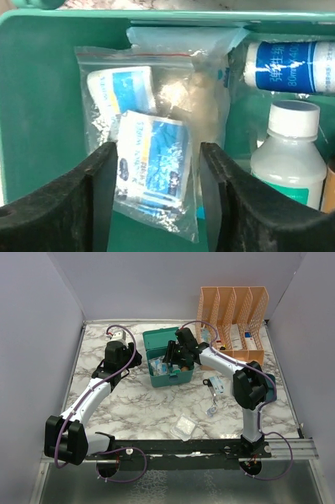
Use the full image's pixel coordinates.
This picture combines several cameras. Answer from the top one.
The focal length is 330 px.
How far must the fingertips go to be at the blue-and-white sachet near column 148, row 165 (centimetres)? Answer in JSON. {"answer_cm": 6.1}
